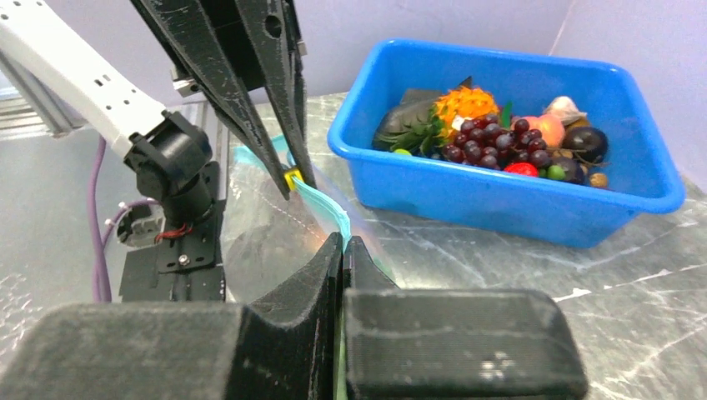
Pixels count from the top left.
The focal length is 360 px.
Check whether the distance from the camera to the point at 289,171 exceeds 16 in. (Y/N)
N
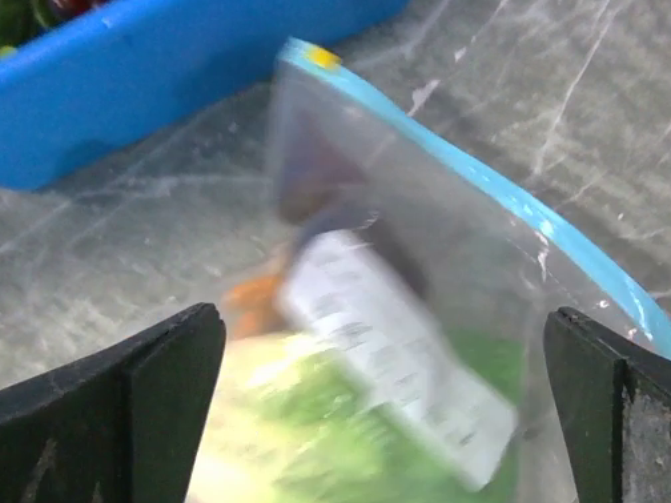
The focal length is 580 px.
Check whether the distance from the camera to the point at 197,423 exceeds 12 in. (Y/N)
N
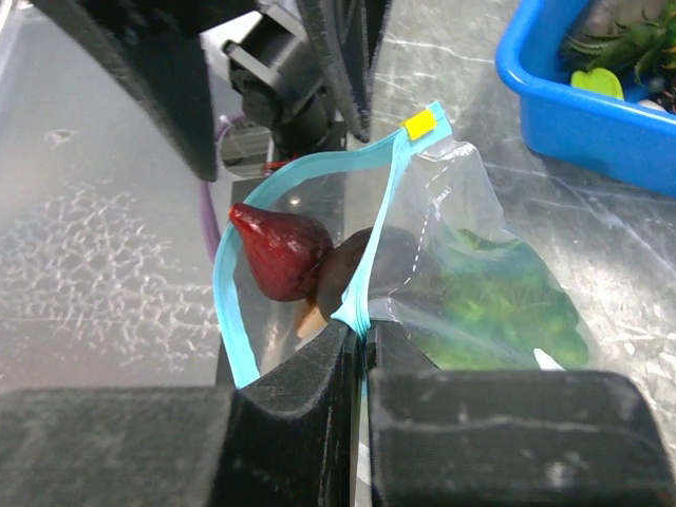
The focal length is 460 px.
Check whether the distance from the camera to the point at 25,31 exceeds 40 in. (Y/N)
N
